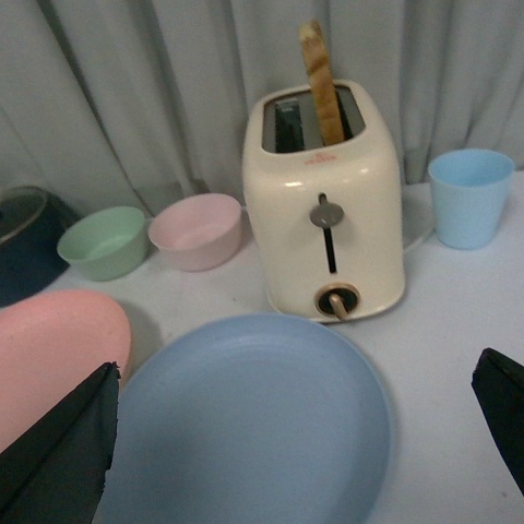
1. If this photo were printed on thin paper, held up to a light and viewed from the back, on which side would the blue cup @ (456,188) be: left or right?
left
2. To slide the blue cup to the horizontal centre of the photo, which way should it move, right or left?
left
